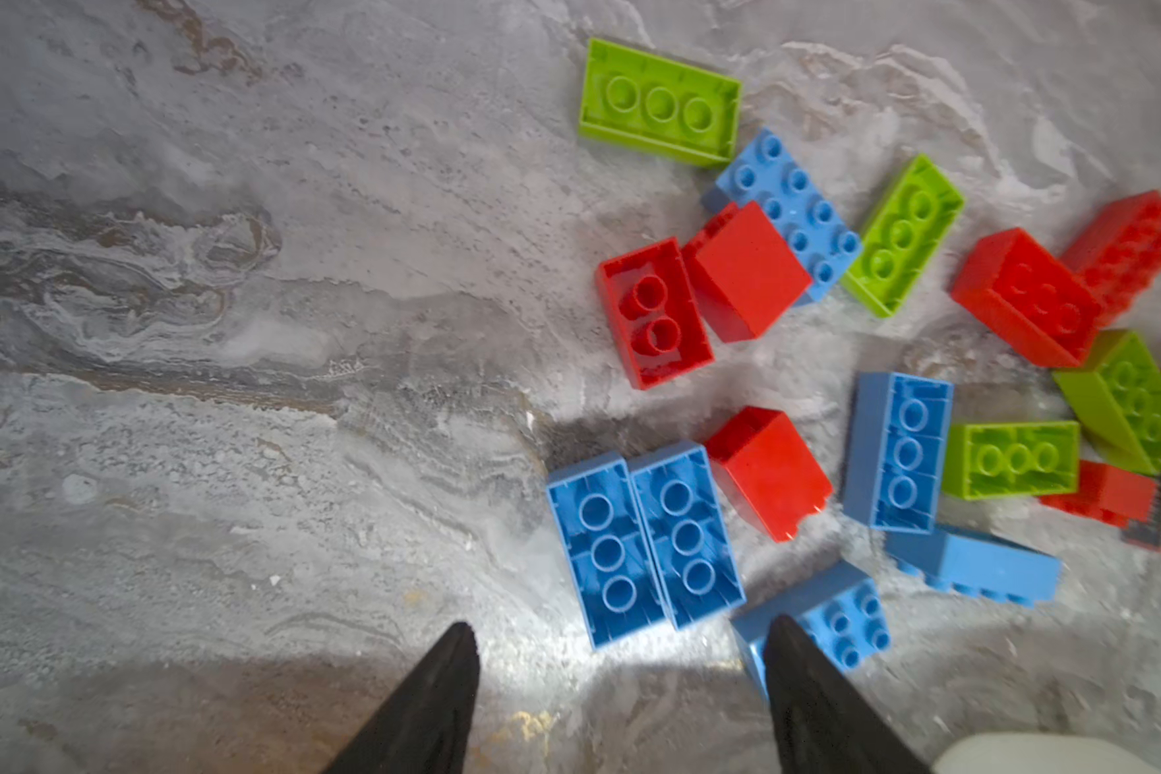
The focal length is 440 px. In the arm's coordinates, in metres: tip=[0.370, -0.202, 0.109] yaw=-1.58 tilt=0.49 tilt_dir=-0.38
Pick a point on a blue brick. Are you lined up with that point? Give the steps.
Blue brick: at (591, 489)
Spot straight below the gripper: (575, 526)
Error right in the picture ≈ 0.006 m
Error up in the picture ≈ 0.014 m
Picture right, in the arm's axes = (cos(yaw), sin(yaw)) = (cos(-1.58), sin(-1.58)) = (-0.009, -1.000)
Picture up, in the arm's axes = (-sin(yaw), cos(yaw)) = (1.000, -0.009)
Move = error right × picture right + error up × picture up = 0.006 × (-0.009, -1.000) + 0.014 × (1.000, -0.009) = (0.014, -0.006) m
Target = tip + move = (0.370, -0.202) + (0.014, -0.006) = (0.384, -0.208) m
Length of the move = √(0.014² + (-0.006)²) = 0.015 m
Lined up (within 0.02 m)? 0.015 < 0.02, so yes
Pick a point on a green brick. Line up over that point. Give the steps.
Green brick: at (656, 105)
Spot straight below the gripper: (575, 526)
Error right in the picture ≈ 0.034 m
Error up in the picture ≈ 0.159 m
Picture right, in the arm's axes = (cos(yaw), sin(yaw)) = (cos(-1.58), sin(-1.58)) = (-0.009, -1.000)
Picture up, in the arm's axes = (-sin(yaw), cos(yaw)) = (1.000, -0.009)
Move = error right × picture right + error up × picture up = 0.034 × (-0.009, -1.000) + 0.159 × (1.000, -0.009) = (0.159, -0.035) m
Target = tip + move = (0.370, -0.202) + (0.159, -0.035) = (0.529, -0.237) m
Length of the move = √(0.159² + (-0.035)²) = 0.163 m
Lined up before the move (within 0.02 m)? 0.163 ≥ 0.02, so no
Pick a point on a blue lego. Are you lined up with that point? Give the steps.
Blue lego: at (762, 176)
Spot straight below the gripper: (575, 526)
Error right in the picture ≈ 0.075 m
Error up in the picture ≈ 0.132 m
Picture right, in the arm's axes = (cos(yaw), sin(yaw)) = (cos(-1.58), sin(-1.58)) = (-0.009, -1.000)
Picture up, in the arm's axes = (-sin(yaw), cos(yaw)) = (1.000, -0.009)
Move = error right × picture right + error up × picture up = 0.075 × (-0.009, -1.000) + 0.132 × (1.000, -0.009) = (0.131, -0.076) m
Target = tip + move = (0.370, -0.202) + (0.131, -0.076) = (0.501, -0.278) m
Length of the move = √(0.131² + (-0.076)²) = 0.151 m
Lined up (within 0.02 m)? 0.151 ≥ 0.02, so no
